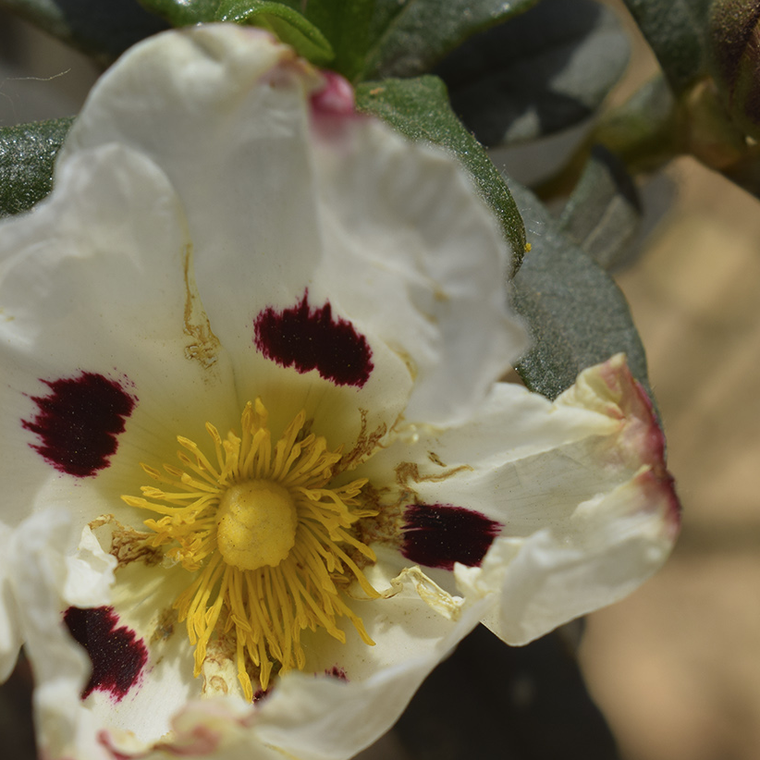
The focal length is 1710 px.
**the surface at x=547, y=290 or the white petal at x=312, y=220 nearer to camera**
the white petal at x=312, y=220

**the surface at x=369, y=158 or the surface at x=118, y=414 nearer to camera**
the surface at x=369, y=158

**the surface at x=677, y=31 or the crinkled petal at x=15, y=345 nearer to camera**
the crinkled petal at x=15, y=345

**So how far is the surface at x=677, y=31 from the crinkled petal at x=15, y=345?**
7.6 cm

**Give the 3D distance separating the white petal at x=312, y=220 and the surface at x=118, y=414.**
3.1 cm

